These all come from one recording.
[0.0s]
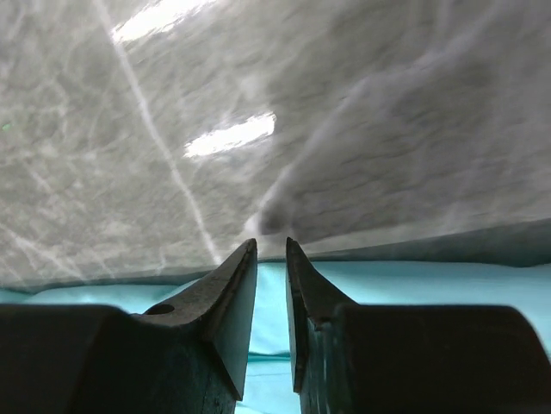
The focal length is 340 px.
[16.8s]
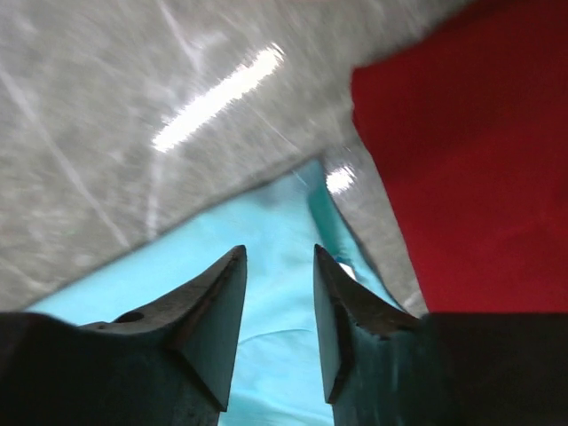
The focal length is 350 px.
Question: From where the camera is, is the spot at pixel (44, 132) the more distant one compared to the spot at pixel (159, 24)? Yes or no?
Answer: yes

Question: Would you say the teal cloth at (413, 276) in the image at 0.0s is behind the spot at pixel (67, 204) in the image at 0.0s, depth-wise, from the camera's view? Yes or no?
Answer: no

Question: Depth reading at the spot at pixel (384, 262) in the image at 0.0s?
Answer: 15.0cm

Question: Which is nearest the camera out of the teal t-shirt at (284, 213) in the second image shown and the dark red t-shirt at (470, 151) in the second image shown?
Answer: the dark red t-shirt

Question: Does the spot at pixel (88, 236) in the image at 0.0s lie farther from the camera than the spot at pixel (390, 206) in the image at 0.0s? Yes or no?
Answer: yes

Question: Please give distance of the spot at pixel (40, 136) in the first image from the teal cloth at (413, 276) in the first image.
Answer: 16.9cm

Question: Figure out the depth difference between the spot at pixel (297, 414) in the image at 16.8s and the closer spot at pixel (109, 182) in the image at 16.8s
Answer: 7.2cm

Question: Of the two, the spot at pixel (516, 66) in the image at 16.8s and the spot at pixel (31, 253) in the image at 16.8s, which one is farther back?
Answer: the spot at pixel (31, 253) in the image at 16.8s

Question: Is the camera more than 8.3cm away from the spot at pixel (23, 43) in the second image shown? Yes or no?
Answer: yes

